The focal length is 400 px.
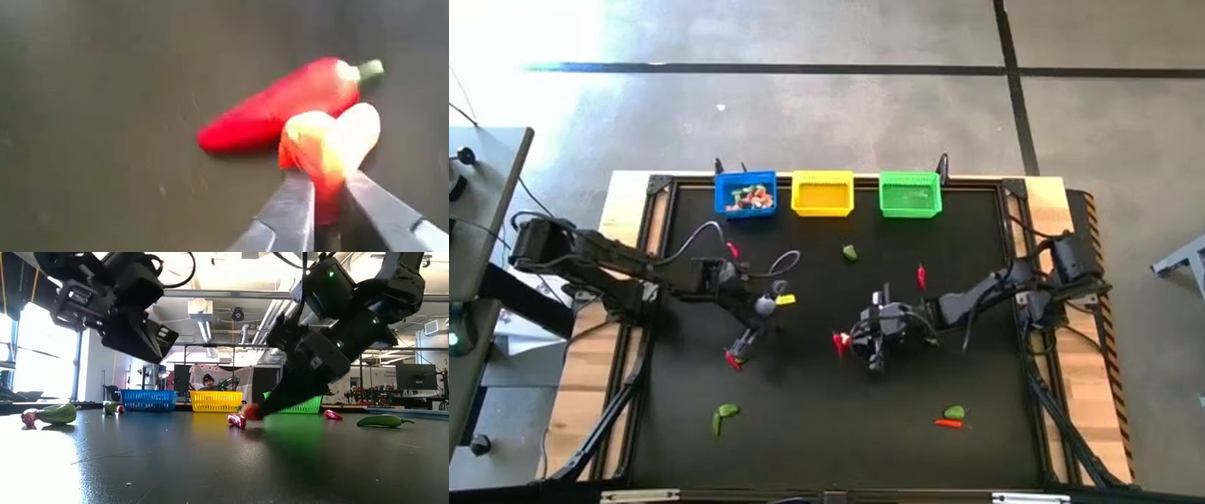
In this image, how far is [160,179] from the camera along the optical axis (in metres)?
0.139

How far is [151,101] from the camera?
0.512ft

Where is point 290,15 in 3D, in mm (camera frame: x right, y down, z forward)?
(26, -44, 157)

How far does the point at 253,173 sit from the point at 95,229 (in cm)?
5.3

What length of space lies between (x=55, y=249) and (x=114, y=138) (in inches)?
1.59

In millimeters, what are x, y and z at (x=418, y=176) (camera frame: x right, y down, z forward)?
(58, 16, 113)

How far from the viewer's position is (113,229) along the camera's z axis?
0.445ft

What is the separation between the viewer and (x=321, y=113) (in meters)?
0.113

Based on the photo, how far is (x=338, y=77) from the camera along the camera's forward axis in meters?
0.122

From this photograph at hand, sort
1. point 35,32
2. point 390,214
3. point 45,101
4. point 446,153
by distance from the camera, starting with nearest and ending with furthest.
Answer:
point 390,214 → point 446,153 → point 45,101 → point 35,32

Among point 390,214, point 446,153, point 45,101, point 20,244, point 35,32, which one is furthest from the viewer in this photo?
point 35,32

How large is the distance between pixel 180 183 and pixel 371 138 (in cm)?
6.3

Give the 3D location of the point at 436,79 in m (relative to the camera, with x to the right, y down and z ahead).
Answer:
(0.071, -0.016, 0.125)

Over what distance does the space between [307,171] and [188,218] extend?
0.047 m

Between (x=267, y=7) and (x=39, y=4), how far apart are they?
0.111m

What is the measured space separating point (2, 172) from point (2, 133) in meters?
0.017

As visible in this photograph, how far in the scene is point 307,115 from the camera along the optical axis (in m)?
0.111

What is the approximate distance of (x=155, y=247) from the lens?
12.8 centimetres

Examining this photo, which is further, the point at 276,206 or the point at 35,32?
the point at 35,32

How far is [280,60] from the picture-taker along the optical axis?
0.148m

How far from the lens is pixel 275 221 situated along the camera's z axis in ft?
0.240

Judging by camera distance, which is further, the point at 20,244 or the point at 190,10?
the point at 190,10
